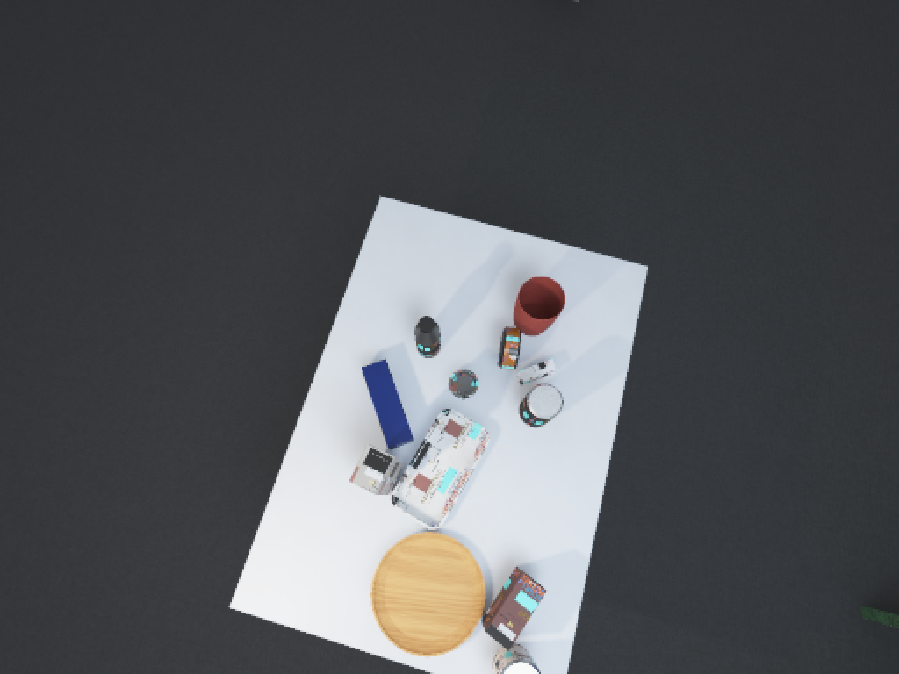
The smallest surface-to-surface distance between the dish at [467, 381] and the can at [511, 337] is 0.049 meters.
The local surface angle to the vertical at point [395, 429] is 89 deg.
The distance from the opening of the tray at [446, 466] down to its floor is 0.020 meters.
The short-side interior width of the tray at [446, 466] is 0.102 meters.
